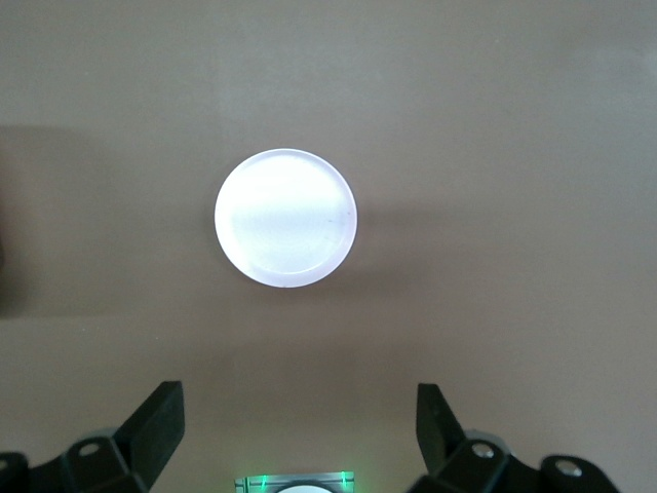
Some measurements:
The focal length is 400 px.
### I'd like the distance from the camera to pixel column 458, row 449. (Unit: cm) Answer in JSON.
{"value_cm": 11.0}

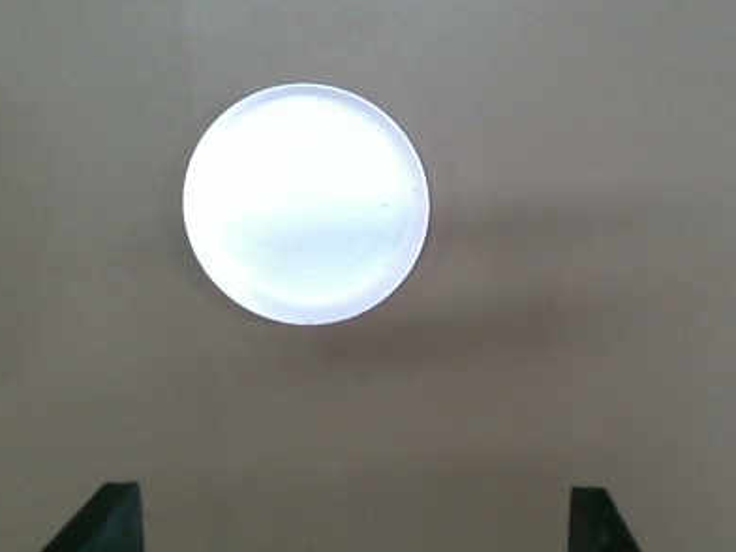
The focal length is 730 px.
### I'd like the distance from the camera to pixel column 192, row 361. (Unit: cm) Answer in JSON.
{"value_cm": 60.5}

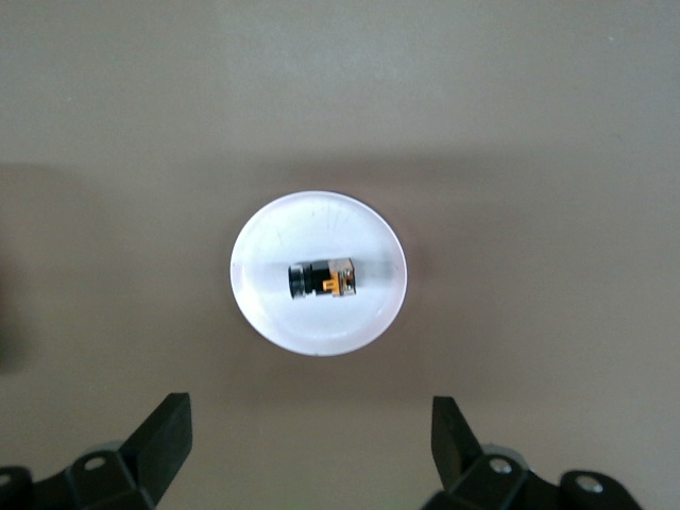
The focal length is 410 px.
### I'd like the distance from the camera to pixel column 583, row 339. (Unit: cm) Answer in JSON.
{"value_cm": 46.2}

